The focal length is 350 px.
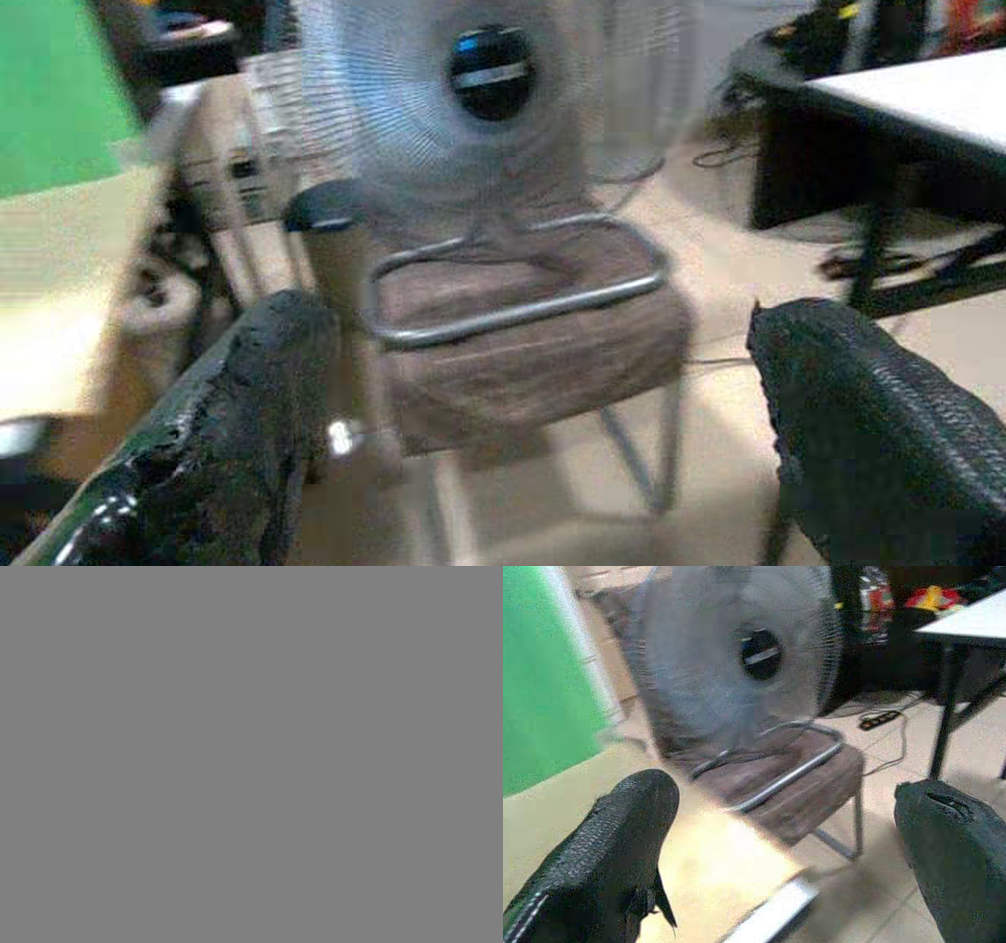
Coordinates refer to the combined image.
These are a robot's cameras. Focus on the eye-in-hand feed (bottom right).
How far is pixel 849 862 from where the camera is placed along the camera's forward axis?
38.22 inches

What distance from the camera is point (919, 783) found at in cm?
9.7

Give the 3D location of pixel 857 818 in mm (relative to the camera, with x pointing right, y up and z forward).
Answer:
(277, -172, 928)

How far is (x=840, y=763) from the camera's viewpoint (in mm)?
795

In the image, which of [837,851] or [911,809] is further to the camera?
[837,851]

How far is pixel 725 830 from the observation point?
278mm

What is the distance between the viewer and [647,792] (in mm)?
81

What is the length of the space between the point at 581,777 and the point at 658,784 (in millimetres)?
333

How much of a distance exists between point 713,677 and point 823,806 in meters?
0.394

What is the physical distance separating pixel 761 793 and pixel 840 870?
0.399 meters

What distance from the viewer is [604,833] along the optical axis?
65 mm

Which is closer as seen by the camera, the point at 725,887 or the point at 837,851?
the point at 725,887

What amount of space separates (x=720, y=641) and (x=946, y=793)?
0.581 metres

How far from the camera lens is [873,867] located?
94.4cm

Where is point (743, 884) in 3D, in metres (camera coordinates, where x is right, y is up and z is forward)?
(-0.007, -0.088, 0.233)

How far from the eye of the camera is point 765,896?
0.734 ft

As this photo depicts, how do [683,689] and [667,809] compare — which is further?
[683,689]

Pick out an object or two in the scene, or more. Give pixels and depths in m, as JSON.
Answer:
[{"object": "standing fan", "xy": [741, 650], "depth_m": 0.634}]
